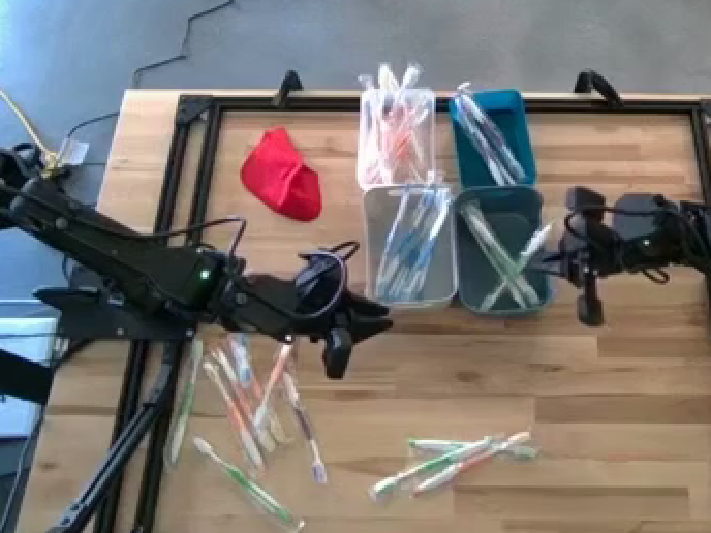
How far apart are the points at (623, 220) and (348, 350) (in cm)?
35.5
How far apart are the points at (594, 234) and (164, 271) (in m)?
0.512
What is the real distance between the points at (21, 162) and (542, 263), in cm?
63.8
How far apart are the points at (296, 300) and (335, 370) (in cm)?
9.7
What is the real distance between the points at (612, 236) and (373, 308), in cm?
32.8
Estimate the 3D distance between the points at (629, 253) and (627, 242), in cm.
1.3
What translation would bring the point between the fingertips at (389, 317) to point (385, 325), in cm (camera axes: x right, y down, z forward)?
-0.4, 0.8, -1.9
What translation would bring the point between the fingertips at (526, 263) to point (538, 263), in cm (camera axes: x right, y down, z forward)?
1.5, -0.2, -1.9
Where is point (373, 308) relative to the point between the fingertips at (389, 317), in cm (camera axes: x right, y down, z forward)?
-2.2, -1.1, 0.0
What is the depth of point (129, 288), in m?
0.883
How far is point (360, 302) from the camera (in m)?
0.866
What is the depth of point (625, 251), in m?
0.843
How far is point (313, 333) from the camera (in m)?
0.816
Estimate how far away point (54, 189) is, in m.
0.695
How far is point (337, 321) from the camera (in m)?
0.795
